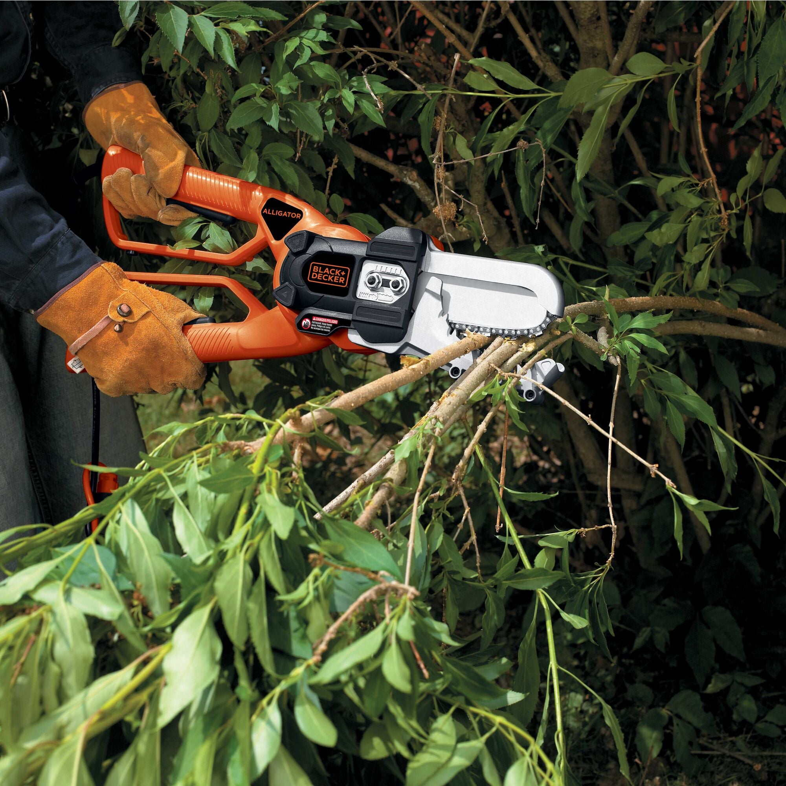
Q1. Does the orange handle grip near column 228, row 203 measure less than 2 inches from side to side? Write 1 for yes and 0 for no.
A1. 0

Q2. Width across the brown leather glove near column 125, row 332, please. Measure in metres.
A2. 0.131 metres wide.

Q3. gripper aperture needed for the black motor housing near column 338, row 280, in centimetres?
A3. Close to 11.5 centimetres.

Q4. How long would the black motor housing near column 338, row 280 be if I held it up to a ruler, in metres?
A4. Roughly 0.164 metres.

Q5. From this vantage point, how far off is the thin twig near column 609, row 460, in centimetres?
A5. 120.9 centimetres or so.

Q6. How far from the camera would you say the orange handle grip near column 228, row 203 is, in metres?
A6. I'd say 1.487 metres.

